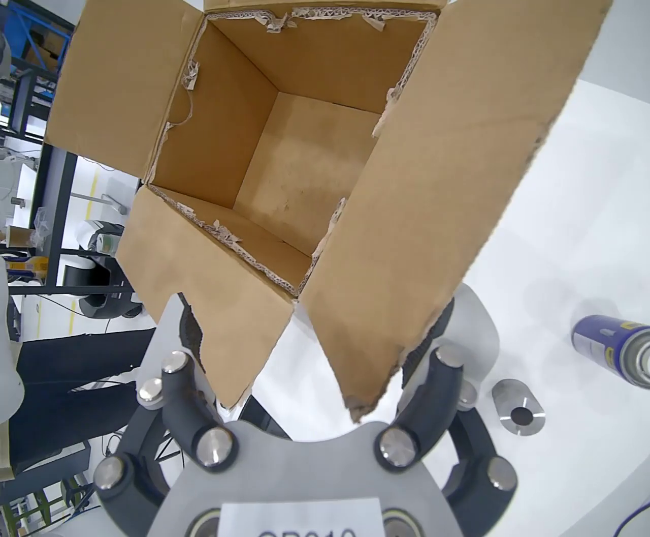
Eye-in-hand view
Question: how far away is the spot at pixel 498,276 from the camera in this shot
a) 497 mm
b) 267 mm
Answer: b

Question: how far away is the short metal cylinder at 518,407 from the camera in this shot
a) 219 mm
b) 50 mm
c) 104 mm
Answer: a

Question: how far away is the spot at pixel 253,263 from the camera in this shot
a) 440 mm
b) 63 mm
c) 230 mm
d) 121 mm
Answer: c

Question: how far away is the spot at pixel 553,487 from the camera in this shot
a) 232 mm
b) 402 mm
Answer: a

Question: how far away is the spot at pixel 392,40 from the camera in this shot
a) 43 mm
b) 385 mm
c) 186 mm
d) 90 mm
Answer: c

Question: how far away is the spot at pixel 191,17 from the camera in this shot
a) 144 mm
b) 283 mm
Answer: b

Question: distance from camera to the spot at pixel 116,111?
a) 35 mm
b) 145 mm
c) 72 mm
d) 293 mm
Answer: d

